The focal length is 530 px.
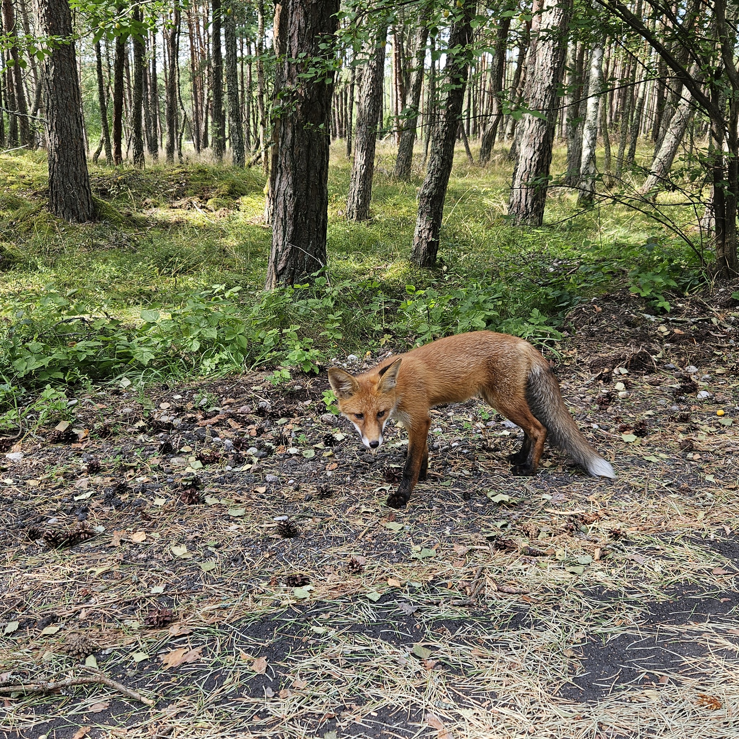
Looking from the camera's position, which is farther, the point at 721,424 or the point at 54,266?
the point at 54,266

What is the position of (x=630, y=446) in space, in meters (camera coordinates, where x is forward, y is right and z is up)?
(4.10, 2.01, -0.60)

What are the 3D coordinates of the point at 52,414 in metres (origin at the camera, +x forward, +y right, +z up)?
(4.71, -2.81, -0.40)

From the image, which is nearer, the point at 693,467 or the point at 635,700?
the point at 635,700

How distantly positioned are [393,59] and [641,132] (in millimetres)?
19367

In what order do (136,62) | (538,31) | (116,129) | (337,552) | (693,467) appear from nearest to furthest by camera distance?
(337,552), (693,467), (538,31), (116,129), (136,62)

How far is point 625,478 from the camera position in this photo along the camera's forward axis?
12.1ft

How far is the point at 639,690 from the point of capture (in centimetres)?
214

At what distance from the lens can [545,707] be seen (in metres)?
2.11

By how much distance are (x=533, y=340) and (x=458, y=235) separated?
520 centimetres

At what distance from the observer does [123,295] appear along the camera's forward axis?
7820mm

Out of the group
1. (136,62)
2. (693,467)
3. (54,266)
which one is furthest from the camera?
(136,62)

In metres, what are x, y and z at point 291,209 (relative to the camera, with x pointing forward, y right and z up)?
(6.84, -1.00, 2.05)

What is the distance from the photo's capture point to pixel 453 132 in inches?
320

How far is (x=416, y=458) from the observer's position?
366cm

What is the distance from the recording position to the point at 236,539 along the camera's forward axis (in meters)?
3.28

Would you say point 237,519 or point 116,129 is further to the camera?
point 116,129

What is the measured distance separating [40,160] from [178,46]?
1653 cm

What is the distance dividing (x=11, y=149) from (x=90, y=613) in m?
9.96

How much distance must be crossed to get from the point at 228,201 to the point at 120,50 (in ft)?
16.8

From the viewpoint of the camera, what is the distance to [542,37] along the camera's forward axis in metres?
5.25

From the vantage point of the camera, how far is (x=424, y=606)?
269 cm

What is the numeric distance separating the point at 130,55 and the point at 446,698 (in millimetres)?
36797
